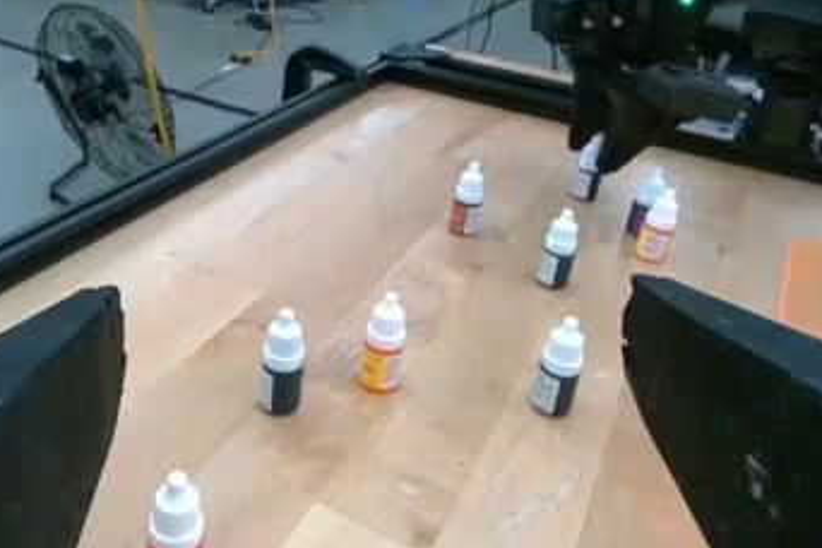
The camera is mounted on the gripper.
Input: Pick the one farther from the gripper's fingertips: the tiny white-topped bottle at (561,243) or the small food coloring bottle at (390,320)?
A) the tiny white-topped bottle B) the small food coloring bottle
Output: A
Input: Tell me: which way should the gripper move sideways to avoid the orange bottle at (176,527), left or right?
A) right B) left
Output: A
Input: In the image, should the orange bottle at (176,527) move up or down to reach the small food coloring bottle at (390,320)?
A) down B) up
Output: B
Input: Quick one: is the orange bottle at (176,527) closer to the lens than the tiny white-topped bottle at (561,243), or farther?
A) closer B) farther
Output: A
